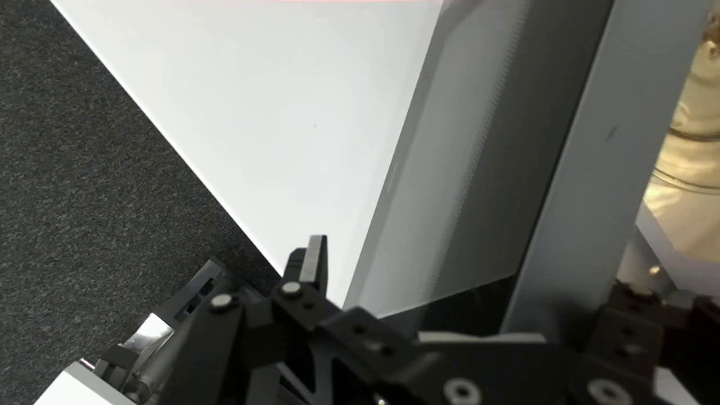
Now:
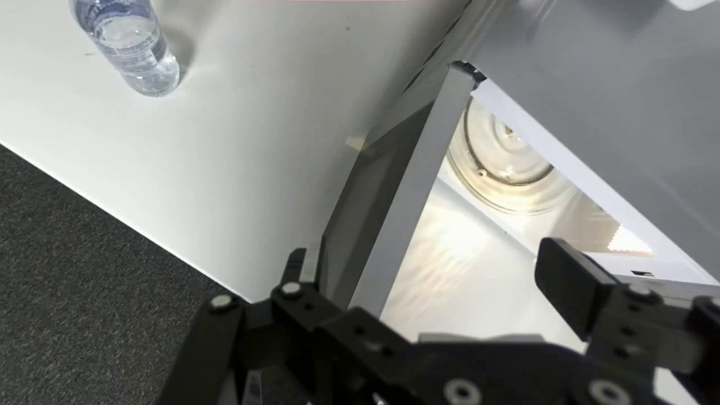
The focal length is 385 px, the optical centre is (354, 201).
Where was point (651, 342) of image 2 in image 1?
on the gripper
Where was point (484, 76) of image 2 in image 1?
out of view
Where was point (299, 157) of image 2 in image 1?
out of view
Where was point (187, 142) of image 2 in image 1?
out of view
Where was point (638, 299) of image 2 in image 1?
on the gripper
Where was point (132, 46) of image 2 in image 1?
out of view
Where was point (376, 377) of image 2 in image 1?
on the gripper
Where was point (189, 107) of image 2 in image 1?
out of view
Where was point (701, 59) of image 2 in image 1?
out of view
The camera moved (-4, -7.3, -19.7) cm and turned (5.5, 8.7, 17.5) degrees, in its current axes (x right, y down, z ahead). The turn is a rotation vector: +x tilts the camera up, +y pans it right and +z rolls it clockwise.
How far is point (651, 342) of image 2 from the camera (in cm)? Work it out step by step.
Same point in image 1: it moves with the camera, so can't triangulate
Estimated depth ~ 8.7 cm
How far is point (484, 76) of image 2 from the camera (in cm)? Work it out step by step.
Same point in image 1: out of view, so can't triangulate
Estimated depth ~ 34.1 cm
